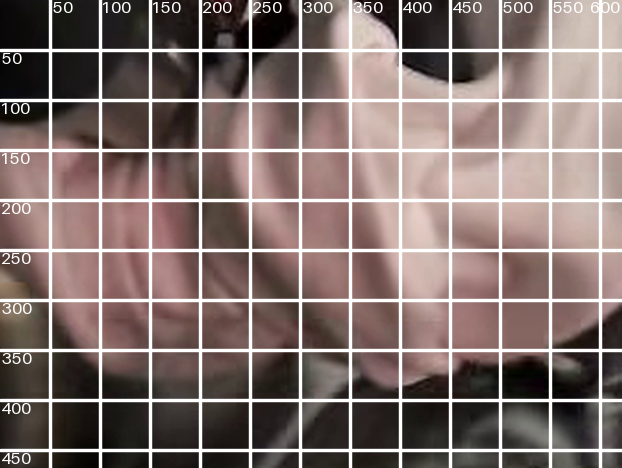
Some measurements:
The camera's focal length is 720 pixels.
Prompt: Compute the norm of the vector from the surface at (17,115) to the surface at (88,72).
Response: 1.2 cm

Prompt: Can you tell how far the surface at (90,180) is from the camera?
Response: 10.4 cm

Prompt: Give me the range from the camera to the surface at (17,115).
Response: 8.6 cm

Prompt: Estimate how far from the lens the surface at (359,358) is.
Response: 10.7 cm

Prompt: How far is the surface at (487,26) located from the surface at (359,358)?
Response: 4.9 cm

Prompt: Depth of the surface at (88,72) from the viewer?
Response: 8.1 cm

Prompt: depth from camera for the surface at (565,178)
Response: 10.0 cm

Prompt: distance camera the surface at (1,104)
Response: 8.3 cm

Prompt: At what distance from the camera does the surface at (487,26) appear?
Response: 9.9 cm

